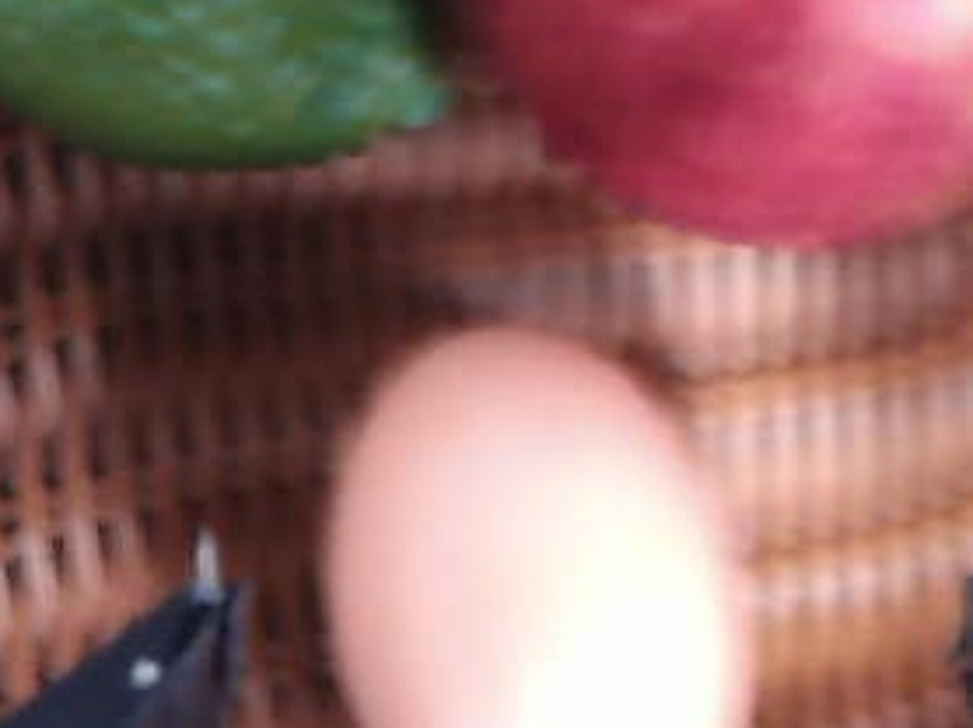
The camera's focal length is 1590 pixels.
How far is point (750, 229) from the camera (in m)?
0.158
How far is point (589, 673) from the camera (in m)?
0.156
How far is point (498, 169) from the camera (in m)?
0.195
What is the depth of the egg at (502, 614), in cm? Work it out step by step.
Physical span ≈ 4.4 cm
Opposite edges: (327, 614), (747, 614)
Apparent span = 747 − 327 = 420 px
Depth = focal length × physical span / apparent span = 1590 × 4.4 / 420 = 16.7 cm
